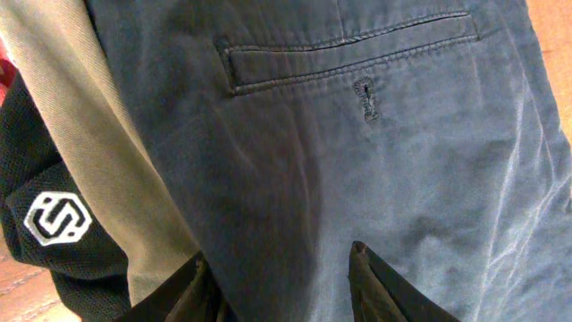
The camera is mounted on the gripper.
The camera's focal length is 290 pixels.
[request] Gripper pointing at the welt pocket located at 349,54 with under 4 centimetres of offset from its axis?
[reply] no
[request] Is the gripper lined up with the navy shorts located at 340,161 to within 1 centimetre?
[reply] no
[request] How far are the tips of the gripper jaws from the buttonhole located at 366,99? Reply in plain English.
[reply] The gap between the jaw tips and the buttonhole located at 366,99 is about 8 centimetres.
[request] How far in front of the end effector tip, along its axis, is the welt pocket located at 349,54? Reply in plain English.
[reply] The fingertips would draw level with the welt pocket located at 349,54 after a forward move of 6 centimetres.
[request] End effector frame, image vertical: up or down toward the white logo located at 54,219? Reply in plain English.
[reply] Per the wrist feed, pointing the jaws at the white logo located at 54,219 needs a move up.
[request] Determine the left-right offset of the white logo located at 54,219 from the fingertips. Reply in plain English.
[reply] In the left-right direction, the white logo located at 54,219 is displaced from the claw by 7 centimetres left.
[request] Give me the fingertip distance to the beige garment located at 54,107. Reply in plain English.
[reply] From the end effector fingertips to the beige garment located at 54,107 it is 9 centimetres.
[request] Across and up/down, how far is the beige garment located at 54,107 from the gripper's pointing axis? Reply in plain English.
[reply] The sideways and vertical offset from the gripper's axis to the beige garment located at 54,107 is 7 centimetres left and 5 centimetres up.
